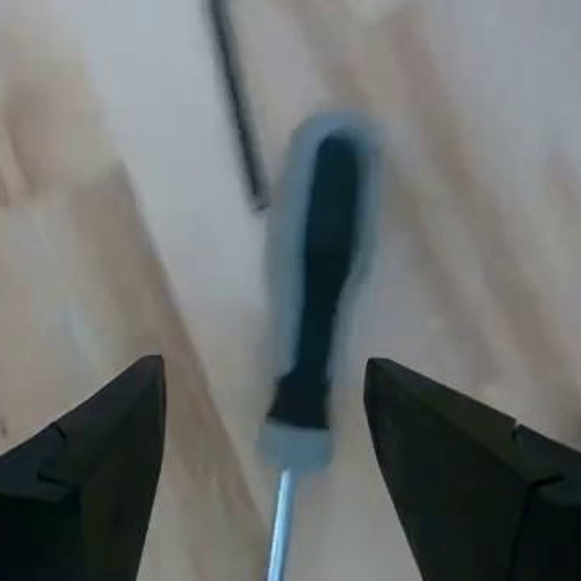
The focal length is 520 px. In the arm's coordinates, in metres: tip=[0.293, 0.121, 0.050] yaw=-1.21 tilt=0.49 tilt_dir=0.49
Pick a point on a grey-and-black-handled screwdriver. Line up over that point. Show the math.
Grey-and-black-handled screwdriver: pixel (310, 291)
Spot straight below the gripper: (267, 373)
Gap right in the image ≈ 0.012 m
Gap up in the image ≈ 0.023 m
Image right, in the arm's axes = (cos(yaw), sin(yaw)) = (cos(-1.21), sin(-1.21)) = (0.353, -0.936)
Image up, in the arm's axes = (-sin(yaw), cos(yaw)) = (0.936, 0.353)
Move = gap right · image right + gap up · image up = 0.012 · (0.353, -0.936) + 0.023 · (0.936, 0.353) = (0.026, -0.003) m
Target = tip + move = (0.293, 0.121) + (0.026, -0.003) = (0.319, 0.118) m
Distance to move = √(0.026² + (-0.003)²) = 0.026 m
Lined up before the move (within 0.02 m)? 0.026 ≥ 0.02, so no
